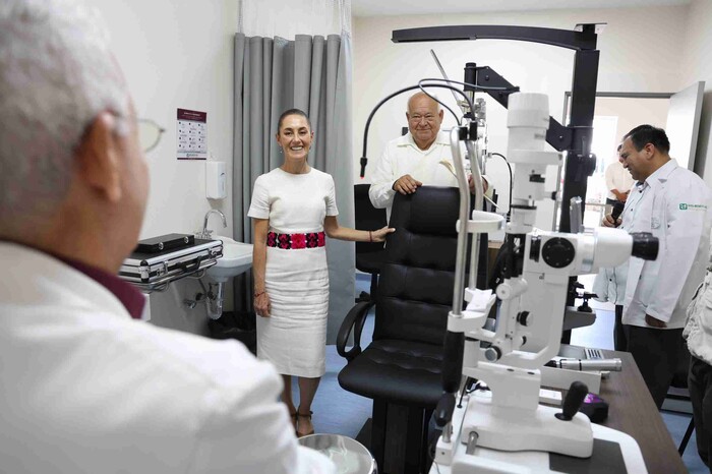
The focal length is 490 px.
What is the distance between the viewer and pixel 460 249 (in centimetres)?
97

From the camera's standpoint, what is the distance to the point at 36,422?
39 centimetres

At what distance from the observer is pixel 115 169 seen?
44cm

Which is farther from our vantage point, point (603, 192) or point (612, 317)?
point (603, 192)

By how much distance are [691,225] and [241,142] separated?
248cm

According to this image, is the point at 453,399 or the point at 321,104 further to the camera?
the point at 321,104

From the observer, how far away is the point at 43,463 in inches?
16.1

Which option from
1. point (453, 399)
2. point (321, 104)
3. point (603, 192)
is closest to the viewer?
point (453, 399)

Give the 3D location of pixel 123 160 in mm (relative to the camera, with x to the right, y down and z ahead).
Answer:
(-216, -71, 453)

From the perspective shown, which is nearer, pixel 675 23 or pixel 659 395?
pixel 659 395

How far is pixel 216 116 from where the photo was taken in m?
2.83

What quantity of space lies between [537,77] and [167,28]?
3435 mm

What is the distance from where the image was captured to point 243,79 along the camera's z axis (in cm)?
293

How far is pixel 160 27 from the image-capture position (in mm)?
2334

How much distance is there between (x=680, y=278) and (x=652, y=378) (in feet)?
1.75

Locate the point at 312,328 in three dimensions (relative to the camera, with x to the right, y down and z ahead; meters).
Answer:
(-0.20, 0.42, 2.26)

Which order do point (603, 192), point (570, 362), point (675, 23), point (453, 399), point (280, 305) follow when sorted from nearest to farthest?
point (453, 399)
point (570, 362)
point (280, 305)
point (675, 23)
point (603, 192)

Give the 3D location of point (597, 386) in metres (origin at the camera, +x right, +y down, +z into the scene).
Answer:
(0.69, 0.43, 1.40)

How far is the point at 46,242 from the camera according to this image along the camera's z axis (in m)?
0.42

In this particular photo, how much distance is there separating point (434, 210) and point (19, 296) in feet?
6.04

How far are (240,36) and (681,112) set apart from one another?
335cm

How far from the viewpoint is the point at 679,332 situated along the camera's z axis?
2.52 meters

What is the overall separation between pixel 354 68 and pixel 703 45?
2.99 metres
